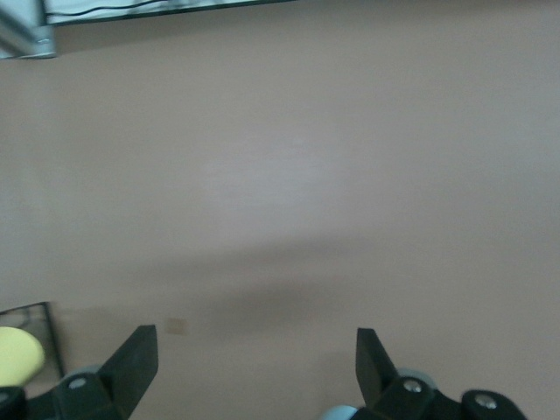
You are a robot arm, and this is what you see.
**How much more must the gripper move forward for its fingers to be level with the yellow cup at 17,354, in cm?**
25.9

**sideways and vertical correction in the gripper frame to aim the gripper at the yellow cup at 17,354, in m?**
0.330 to the left, 0.157 down

